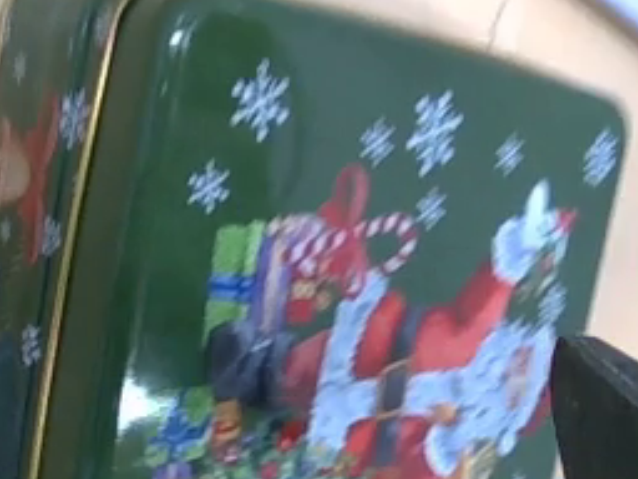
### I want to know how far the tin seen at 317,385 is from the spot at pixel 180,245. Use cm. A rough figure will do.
approximately 5 cm

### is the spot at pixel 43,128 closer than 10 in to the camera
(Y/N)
Y

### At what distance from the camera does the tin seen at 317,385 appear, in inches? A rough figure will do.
approximately 9 in

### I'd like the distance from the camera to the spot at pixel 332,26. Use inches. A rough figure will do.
approximately 8 in

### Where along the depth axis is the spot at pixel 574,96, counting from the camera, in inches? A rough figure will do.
approximately 10 in

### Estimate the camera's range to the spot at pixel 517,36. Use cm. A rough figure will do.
approximately 33 cm

